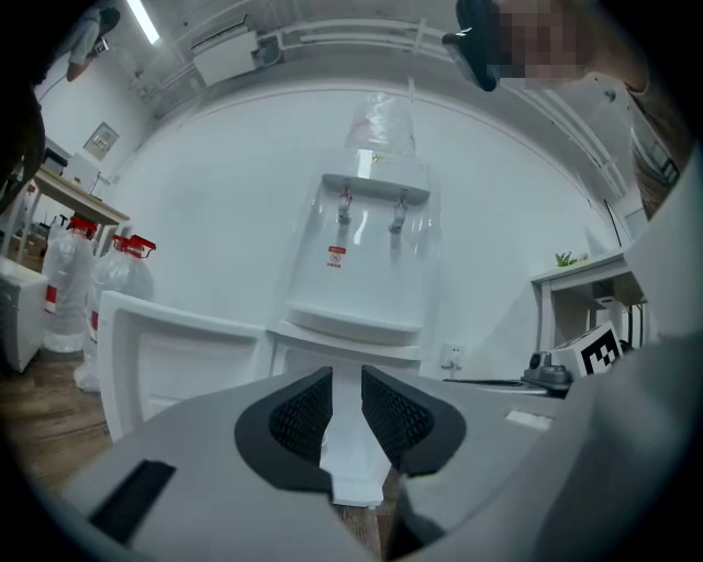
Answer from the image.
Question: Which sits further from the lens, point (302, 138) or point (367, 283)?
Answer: Point (302, 138)

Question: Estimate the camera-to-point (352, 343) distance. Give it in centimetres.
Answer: Approximately 26.0 cm

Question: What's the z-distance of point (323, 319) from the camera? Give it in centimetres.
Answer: Approximately 24.7 cm

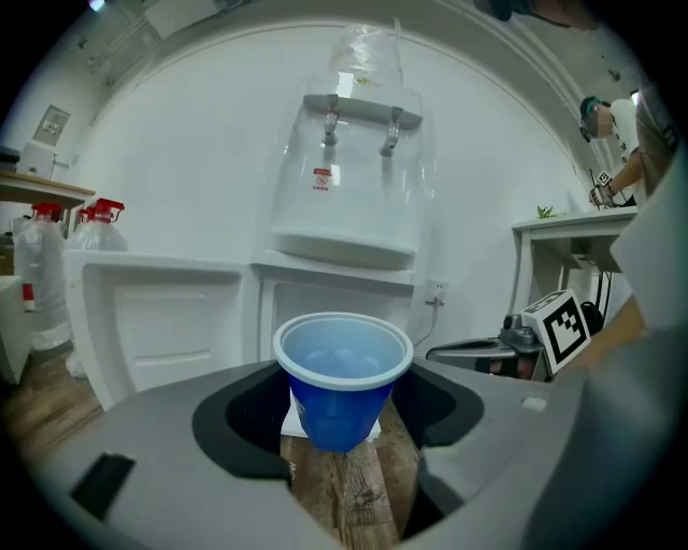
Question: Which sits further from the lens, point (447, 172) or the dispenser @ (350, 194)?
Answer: Point (447, 172)

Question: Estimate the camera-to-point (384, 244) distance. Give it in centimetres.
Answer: Approximately 21.9 cm

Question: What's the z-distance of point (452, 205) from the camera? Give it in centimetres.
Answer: Approximately 55.1 cm

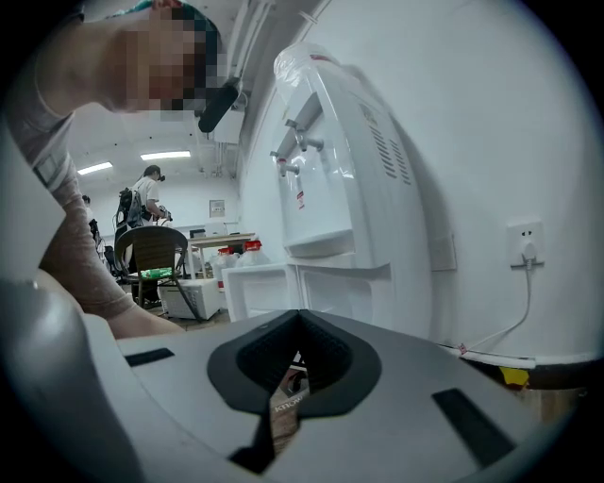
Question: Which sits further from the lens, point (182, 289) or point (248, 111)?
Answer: Point (248, 111)

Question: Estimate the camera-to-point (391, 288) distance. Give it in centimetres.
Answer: Approximately 18.2 cm

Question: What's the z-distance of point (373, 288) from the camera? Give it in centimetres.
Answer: Approximately 20.9 cm

